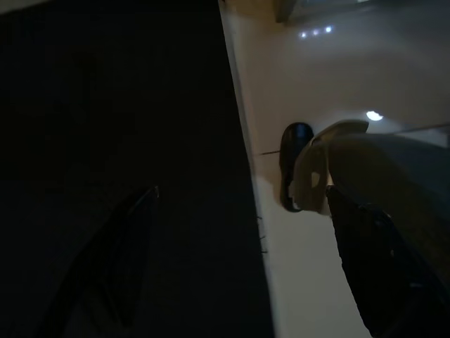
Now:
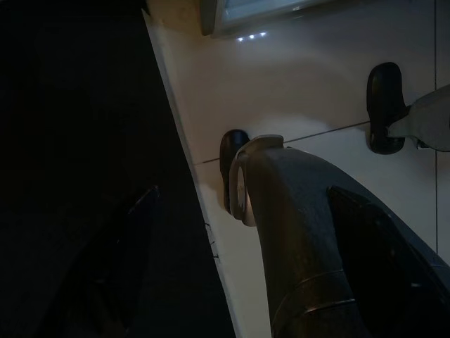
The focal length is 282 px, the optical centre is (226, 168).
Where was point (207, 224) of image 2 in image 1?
[259, 218]
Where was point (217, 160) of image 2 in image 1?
[277, 152]
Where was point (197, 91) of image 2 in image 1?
[264, 80]
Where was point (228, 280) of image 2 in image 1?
[275, 278]
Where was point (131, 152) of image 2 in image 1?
[192, 137]
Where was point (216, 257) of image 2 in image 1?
[264, 252]
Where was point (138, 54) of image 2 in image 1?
[209, 40]
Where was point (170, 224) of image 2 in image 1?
[222, 214]
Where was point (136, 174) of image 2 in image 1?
[195, 159]
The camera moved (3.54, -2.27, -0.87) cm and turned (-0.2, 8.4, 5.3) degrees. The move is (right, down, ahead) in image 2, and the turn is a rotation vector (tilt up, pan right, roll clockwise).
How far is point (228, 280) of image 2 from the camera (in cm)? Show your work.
Same point in image 1: (275, 278)
Lens distortion: small
With the camera's turn undone = (275, 278) rotated by (0.2, -8.4, -5.3) degrees = (243, 272)
Parallax in x = 243 - 228 = 15 px
Pixels from centre = 243 - 226 = 17 px
Depth = (focal length * move right - pixels from centre * move ahead) / parallax = (282 * 3.54 - 17 * (-0.87)) / 15 = (998.28 - (-14.79)) / 15 = 1013.07 / 15 = 67.5 cm
